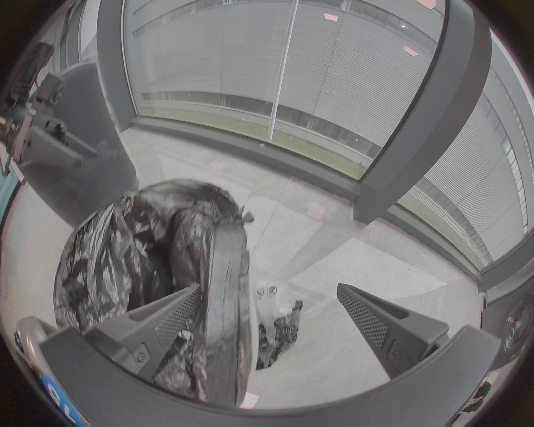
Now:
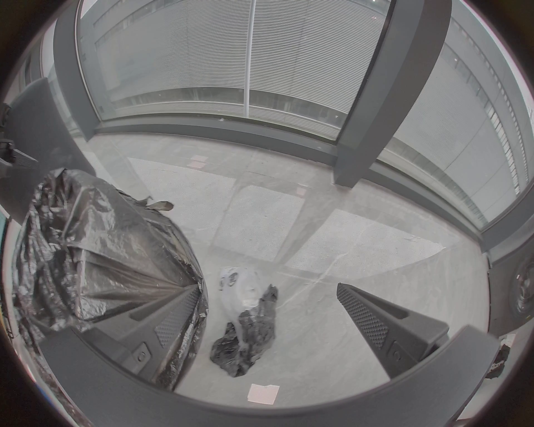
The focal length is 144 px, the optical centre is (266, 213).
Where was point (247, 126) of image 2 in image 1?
[284, 155]
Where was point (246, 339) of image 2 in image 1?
[278, 338]
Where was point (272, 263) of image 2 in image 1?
[298, 281]
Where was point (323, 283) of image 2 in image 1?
[335, 303]
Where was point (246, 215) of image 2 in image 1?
[280, 237]
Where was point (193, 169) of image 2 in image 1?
[235, 188]
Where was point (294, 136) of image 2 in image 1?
[325, 172]
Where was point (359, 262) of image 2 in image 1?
[365, 289]
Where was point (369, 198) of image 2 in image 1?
[380, 235]
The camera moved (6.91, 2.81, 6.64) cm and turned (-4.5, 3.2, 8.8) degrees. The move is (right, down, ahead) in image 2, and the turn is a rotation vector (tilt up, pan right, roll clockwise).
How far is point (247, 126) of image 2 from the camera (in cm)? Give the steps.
In image 1: (284, 155)
Lens distortion: too large to triangulate
Estimated depth ≈ 44.7 cm
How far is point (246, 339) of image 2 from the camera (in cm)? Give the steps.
In image 1: (278, 338)
Lens distortion: too large to triangulate
Estimated depth ≈ 15.6 cm
